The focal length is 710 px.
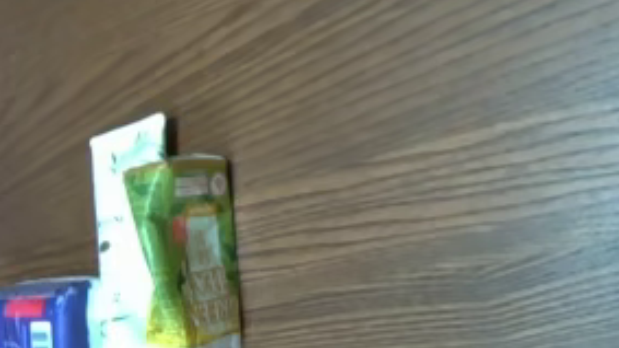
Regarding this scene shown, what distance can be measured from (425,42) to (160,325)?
222mm

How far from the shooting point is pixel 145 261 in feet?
1.41

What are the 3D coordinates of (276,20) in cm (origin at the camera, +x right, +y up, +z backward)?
(-1.9, 9.7, -45.8)

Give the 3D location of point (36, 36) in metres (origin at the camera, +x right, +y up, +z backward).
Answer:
(-0.205, 0.106, -0.582)

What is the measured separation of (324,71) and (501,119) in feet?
0.39

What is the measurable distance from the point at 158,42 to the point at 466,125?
0.24 meters

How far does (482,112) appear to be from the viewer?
1.249ft

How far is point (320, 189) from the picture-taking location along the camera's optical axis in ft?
1.44

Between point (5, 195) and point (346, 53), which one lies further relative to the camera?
point (5, 195)

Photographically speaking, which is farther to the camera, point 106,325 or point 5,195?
point 5,195

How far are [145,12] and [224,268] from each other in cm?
19.2

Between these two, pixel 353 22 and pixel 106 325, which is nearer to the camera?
pixel 353 22

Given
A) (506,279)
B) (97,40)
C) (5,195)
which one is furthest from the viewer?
(5,195)

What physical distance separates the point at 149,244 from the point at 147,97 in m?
0.13

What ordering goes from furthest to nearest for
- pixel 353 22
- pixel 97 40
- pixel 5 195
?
pixel 5 195
pixel 97 40
pixel 353 22

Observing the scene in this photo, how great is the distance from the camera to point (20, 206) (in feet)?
1.93

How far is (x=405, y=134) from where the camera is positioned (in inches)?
16.00

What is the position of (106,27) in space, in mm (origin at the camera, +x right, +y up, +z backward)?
(-143, 106, -541)

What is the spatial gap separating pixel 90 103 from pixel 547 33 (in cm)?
33.9

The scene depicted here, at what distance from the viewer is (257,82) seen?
1.528ft

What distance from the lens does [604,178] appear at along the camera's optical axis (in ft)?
1.13

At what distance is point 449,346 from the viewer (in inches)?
15.34

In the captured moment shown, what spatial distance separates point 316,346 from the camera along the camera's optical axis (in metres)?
0.44
